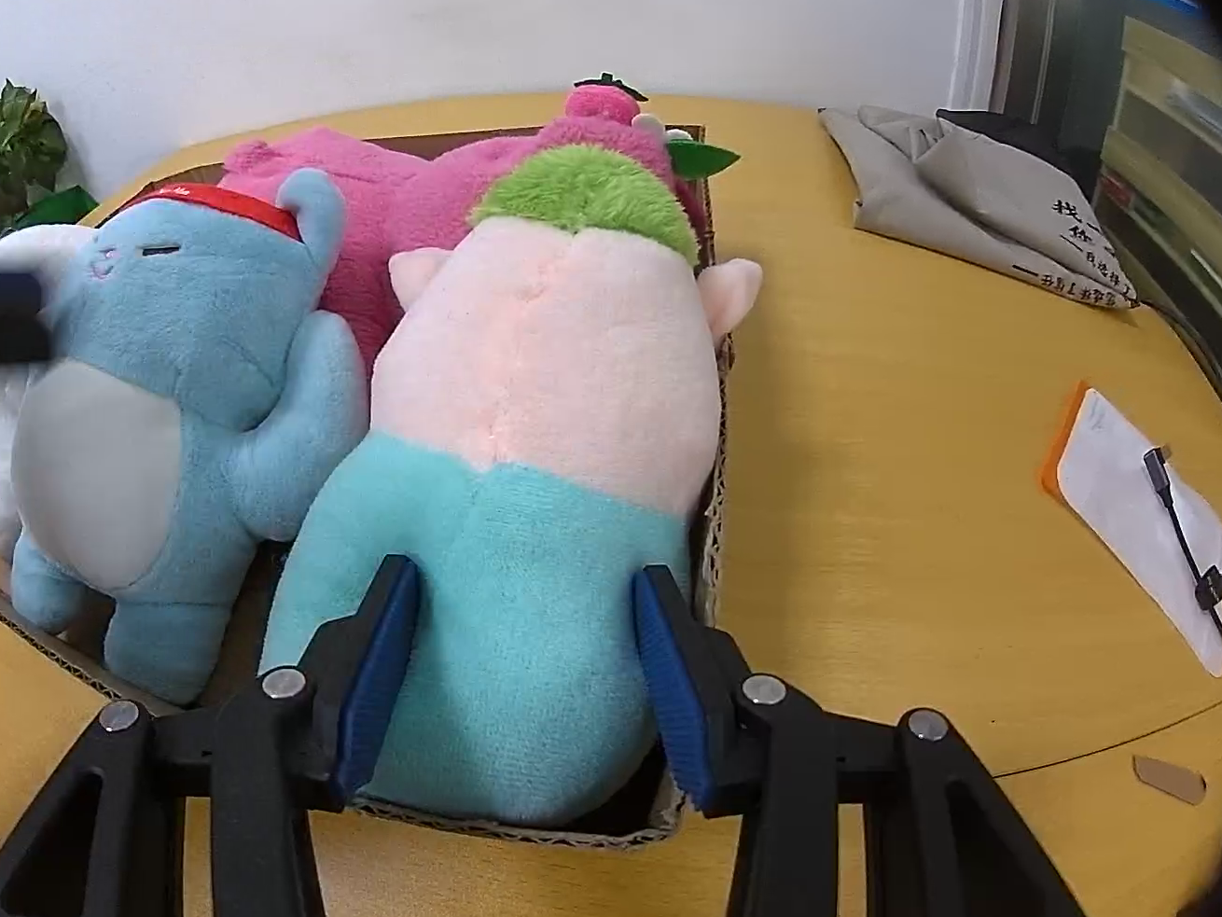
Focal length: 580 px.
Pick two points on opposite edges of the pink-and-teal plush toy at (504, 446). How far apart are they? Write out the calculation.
True size ≈ 8.4 cm
Edges: (371, 416), (701, 492)
Size in the image = √((701 − 371)² + (492 − 416)²) = 339 px
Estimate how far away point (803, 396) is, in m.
0.264
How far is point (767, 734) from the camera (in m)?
0.067
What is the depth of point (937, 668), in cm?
16.1
